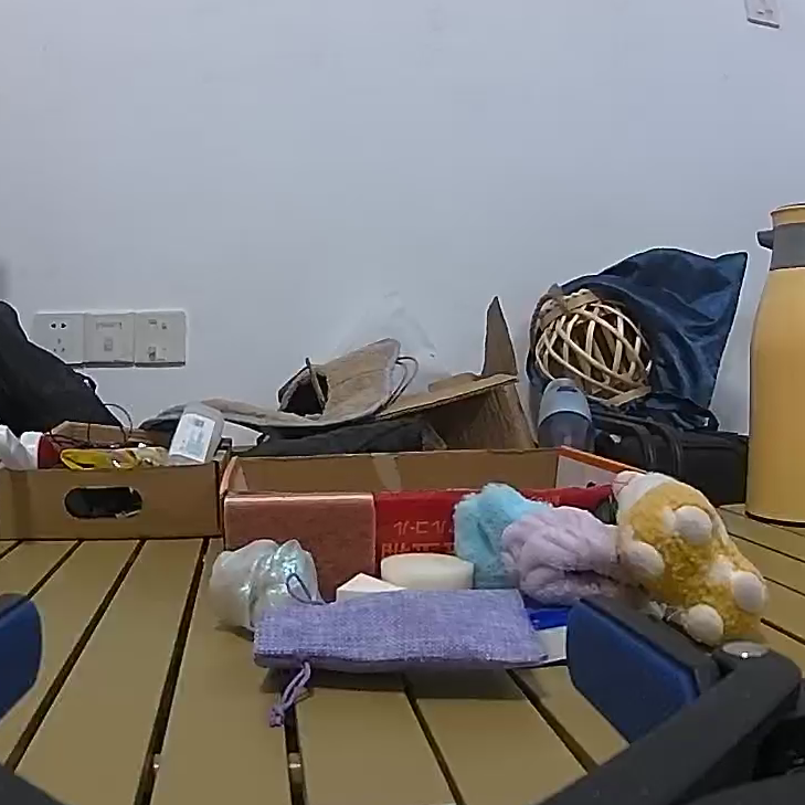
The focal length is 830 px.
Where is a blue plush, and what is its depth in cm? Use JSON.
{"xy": [485, 511], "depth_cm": 50.7}
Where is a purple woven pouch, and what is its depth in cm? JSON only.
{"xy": [417, 626], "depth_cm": 37.6}
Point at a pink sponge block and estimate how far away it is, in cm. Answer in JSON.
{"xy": [338, 527], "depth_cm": 52.4}
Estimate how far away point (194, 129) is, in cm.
132.0
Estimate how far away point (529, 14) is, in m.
1.34
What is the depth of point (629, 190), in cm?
136.1
